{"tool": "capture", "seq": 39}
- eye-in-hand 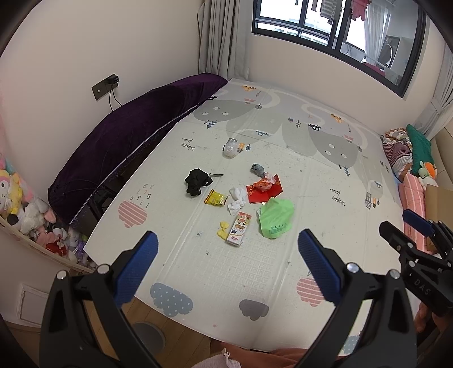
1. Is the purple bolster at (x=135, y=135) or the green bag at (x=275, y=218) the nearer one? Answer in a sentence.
Measured from the camera, the closer of the purple bolster at (x=135, y=135) and the green bag at (x=275, y=218) is the green bag.
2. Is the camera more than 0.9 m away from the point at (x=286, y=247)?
No.
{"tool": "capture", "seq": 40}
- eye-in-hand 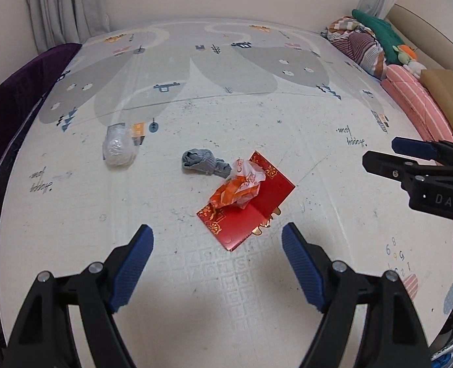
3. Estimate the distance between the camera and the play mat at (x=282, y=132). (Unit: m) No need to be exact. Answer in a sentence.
The play mat at (x=282, y=132) sits 0.43 m from the camera.
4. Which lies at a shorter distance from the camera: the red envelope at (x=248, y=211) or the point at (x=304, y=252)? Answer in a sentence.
Between the point at (x=304, y=252) and the red envelope at (x=248, y=211), the nearer to the camera turns out to be the point at (x=304, y=252).
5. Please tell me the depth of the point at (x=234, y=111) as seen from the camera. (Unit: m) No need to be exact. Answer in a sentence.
The z-distance from the camera to the point at (x=234, y=111) is 0.44 m.
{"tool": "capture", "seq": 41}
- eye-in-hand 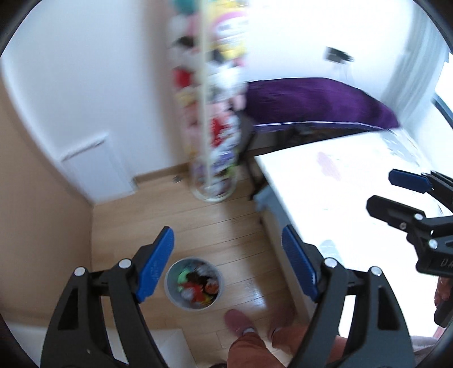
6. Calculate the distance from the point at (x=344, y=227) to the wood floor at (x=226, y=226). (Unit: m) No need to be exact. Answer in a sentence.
Measured in 3D, the distance from the point at (x=344, y=227) to the wood floor at (x=226, y=226) is 0.65 m.
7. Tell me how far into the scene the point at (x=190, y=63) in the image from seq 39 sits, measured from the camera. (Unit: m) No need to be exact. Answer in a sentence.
The point at (x=190, y=63) in the image from seq 39 appears at a camera distance of 1.23 m.
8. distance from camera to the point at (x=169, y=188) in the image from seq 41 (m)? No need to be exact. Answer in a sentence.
The point at (x=169, y=188) in the image from seq 41 sits 1.11 m from the camera.
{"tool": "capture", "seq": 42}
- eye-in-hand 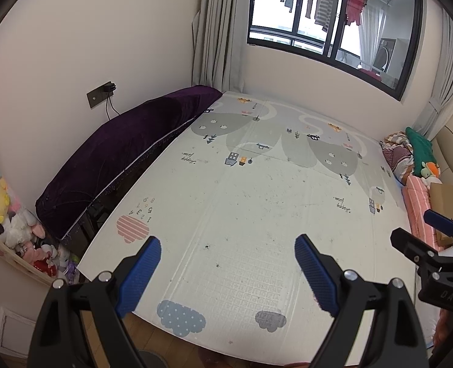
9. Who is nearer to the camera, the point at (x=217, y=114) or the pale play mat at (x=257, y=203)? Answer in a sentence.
Between the point at (x=217, y=114) and the pale play mat at (x=257, y=203), the one more in the foreground is the pale play mat at (x=257, y=203).
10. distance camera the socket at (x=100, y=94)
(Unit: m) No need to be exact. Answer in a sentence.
Judging by eye, the socket at (x=100, y=94) is 0.74 m from the camera.
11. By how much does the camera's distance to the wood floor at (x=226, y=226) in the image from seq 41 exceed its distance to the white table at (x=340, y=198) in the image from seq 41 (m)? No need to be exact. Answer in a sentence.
The depth gap between the white table at (x=340, y=198) in the image from seq 41 and the farther wood floor at (x=226, y=226) in the image from seq 41 is 0.45 m.
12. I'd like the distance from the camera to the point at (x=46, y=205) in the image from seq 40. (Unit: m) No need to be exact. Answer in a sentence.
The distance between the camera and the point at (x=46, y=205) in the image from seq 40 comes out to 0.29 m.
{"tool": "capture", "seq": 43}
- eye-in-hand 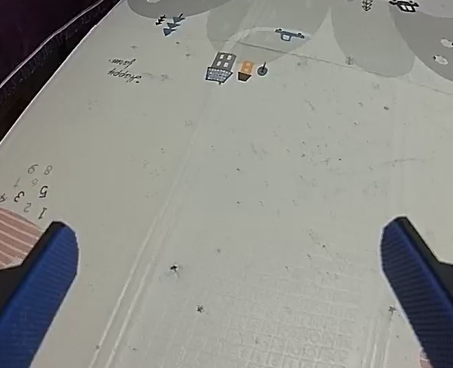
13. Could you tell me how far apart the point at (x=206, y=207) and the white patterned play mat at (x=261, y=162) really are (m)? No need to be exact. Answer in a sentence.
The distance of the point at (x=206, y=207) from the white patterned play mat at (x=261, y=162) is about 0.14 m.
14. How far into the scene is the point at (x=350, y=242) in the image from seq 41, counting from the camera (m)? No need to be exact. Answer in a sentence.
The photo places the point at (x=350, y=242) in the image from seq 41 at a depth of 0.44 m.
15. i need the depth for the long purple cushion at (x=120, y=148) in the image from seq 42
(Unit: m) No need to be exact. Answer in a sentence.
The long purple cushion at (x=120, y=148) in the image from seq 42 appears at a camera distance of 0.76 m.
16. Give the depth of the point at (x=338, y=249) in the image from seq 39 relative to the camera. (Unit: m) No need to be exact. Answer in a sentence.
Relative to the camera, the point at (x=338, y=249) in the image from seq 39 sits at a depth of 0.58 m.
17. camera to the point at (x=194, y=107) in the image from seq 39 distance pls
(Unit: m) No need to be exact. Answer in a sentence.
The depth of the point at (x=194, y=107) in the image from seq 39 is 1.10 m.
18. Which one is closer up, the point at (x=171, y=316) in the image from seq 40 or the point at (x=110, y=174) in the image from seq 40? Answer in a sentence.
Of the point at (x=171, y=316) in the image from seq 40 and the point at (x=110, y=174) in the image from seq 40, nearest the camera position is the point at (x=171, y=316) in the image from seq 40.
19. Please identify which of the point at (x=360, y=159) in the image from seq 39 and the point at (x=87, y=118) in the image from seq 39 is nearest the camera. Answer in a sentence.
Weighing the point at (x=360, y=159) in the image from seq 39 against the point at (x=87, y=118) in the image from seq 39 for camera distance, the nearer is the point at (x=87, y=118) in the image from seq 39.
